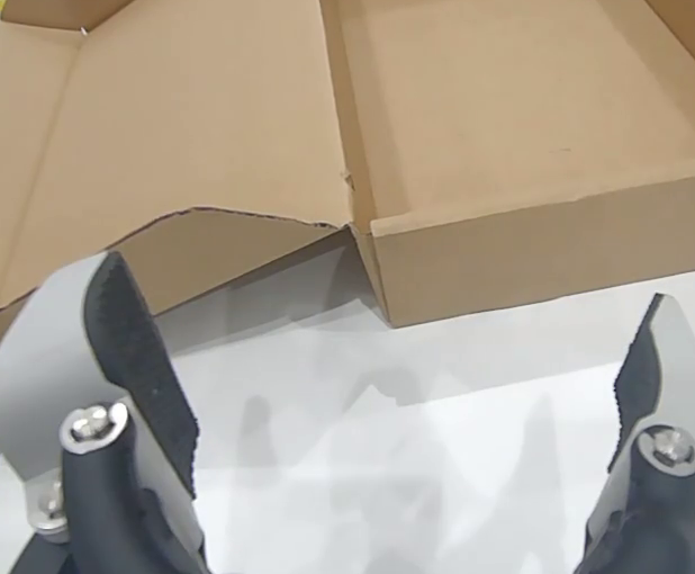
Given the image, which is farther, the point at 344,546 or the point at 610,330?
the point at 610,330

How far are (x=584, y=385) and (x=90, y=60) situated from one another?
0.387 metres

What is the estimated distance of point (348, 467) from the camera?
216 mm

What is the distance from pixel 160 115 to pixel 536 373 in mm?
234

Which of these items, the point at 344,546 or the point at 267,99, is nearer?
the point at 344,546

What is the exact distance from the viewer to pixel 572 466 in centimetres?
20.3

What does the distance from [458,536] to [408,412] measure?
50 mm

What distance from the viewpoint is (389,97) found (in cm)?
32.2

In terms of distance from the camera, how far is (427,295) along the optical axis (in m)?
0.225

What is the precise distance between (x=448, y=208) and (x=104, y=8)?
354 mm

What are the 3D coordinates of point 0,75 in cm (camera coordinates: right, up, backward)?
(-24.7, 14.9, -37.3)

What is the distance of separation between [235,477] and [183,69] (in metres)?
0.222

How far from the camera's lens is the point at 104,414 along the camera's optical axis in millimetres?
87

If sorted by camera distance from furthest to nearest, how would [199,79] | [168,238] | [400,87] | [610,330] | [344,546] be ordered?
[400,87] > [199,79] > [610,330] > [344,546] > [168,238]

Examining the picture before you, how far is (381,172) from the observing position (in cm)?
29.1

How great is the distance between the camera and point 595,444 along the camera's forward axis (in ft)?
0.674

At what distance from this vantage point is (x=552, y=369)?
22.4cm

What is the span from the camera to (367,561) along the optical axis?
7.77 inches

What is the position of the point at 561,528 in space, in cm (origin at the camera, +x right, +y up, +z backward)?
(7.7, -8.7, -19.3)

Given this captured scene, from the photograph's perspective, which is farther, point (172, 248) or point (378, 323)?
point (378, 323)

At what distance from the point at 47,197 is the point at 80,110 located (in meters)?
0.071

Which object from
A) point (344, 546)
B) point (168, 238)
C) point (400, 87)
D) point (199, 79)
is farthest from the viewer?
point (400, 87)

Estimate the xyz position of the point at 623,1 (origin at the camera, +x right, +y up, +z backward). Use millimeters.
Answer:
(181, 187, -340)
